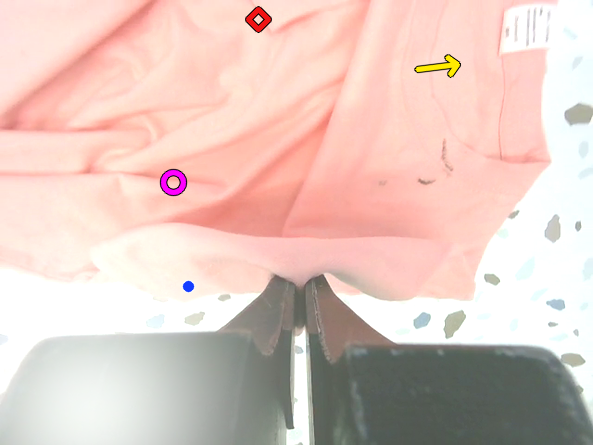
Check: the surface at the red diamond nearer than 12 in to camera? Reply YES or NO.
YES
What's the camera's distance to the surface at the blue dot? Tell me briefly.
Its depth is about 8.1 in.
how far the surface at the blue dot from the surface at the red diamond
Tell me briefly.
Around 6.6 in, point to point.
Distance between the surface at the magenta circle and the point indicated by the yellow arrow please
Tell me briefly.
Just about 7.8 in.
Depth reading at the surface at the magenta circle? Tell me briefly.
I'd estimate 9.7 in.
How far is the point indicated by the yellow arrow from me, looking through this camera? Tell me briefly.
Looks like 8.9 in.
